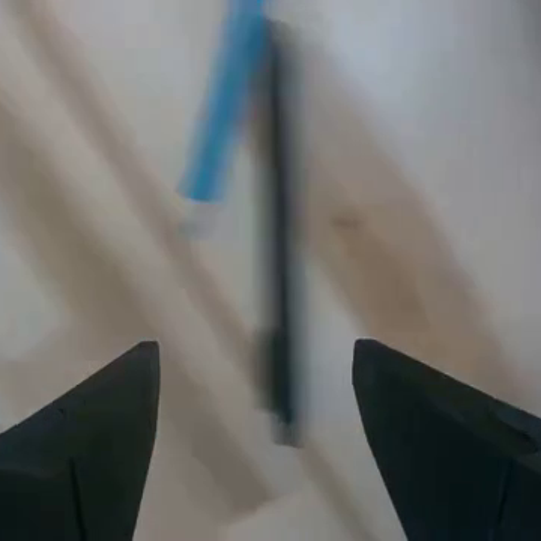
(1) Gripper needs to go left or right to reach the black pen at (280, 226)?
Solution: Right, judging by the image.
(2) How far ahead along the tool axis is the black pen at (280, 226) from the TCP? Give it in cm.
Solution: Close to 7.2 centimetres.
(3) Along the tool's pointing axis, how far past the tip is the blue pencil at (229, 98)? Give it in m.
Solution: 0.081 metres in the pointing direction.
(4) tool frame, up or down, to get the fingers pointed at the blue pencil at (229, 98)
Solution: It's up in the gripper's frame.
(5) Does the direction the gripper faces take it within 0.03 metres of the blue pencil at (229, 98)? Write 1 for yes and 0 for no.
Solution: 0
